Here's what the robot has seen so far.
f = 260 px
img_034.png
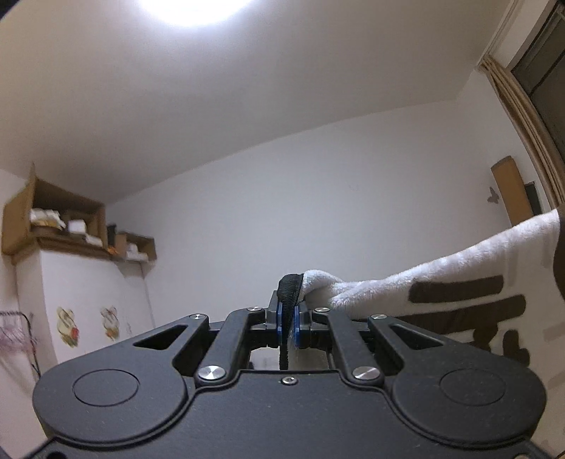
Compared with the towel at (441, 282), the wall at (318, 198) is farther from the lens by 193 centimetres.
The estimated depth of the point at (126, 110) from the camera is 134 centimetres.
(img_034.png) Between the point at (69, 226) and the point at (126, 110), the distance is 93 centimetres.
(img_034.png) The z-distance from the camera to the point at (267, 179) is 217 centimetres.
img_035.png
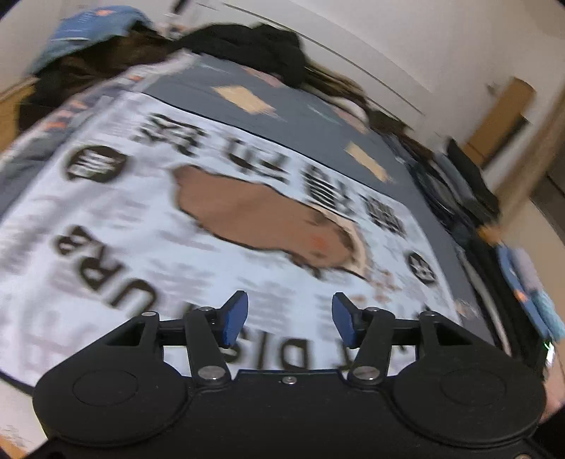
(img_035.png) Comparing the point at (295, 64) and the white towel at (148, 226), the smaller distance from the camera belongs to the white towel at (148, 226).
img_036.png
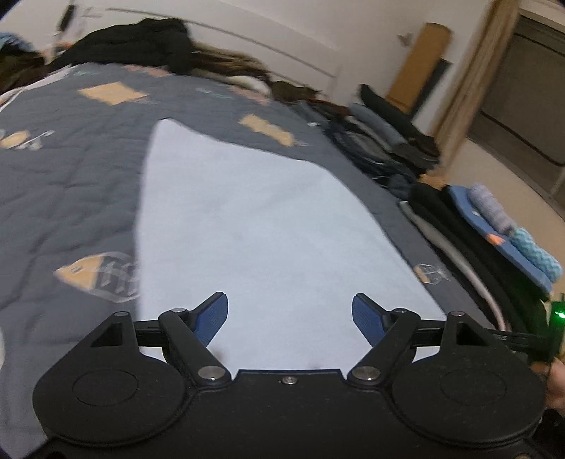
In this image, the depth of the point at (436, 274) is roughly 51 centimetres.
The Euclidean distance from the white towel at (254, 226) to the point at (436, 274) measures 42 centimetres.
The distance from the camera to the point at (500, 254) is 47 centimetres.
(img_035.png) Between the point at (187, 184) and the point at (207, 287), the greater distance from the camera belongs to the point at (187, 184).
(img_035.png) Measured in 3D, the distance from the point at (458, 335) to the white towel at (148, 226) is 33 centimetres.
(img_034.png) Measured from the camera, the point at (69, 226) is 141 centimetres away.
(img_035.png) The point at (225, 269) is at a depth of 31 centimetres.
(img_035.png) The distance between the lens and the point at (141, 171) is 35 centimetres.
